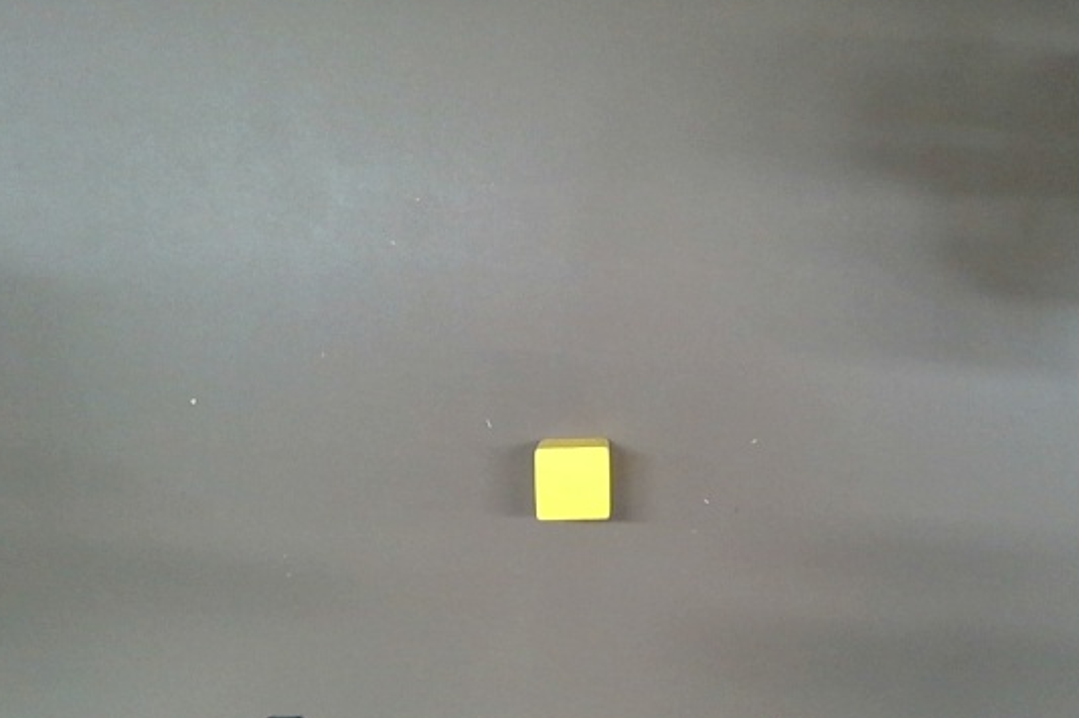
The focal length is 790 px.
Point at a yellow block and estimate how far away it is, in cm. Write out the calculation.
Pixel: (571, 466)
Edge pixels: (572, 439), (572, 518)
Size in pixels = 518 − 439 = 79 px
Physical size ≈ 5.3 cm
Depth = focal length × physical size ÷ size in pixels = 790 × 5.3 ÷ 79 = 53.0 cm
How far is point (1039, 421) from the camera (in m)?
0.550
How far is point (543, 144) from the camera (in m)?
0.536
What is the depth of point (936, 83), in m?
0.518
